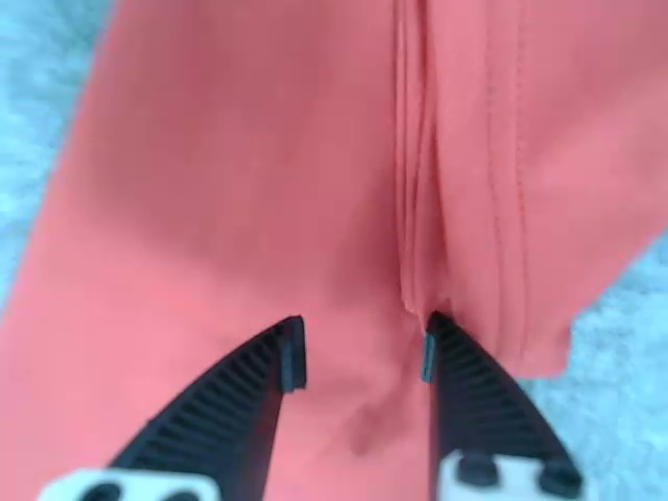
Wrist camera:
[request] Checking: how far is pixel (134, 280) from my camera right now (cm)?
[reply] Pixel (134, 280) sits about 13.8 cm away.
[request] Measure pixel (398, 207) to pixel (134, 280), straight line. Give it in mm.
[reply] Approximately 79 mm.
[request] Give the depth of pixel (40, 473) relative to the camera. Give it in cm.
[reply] 17.0 cm, roughly.
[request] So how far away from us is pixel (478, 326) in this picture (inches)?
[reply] Close to 5.0 in.
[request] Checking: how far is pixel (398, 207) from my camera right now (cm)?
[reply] 12.2 cm from the camera.
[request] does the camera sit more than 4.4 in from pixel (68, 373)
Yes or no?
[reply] Yes
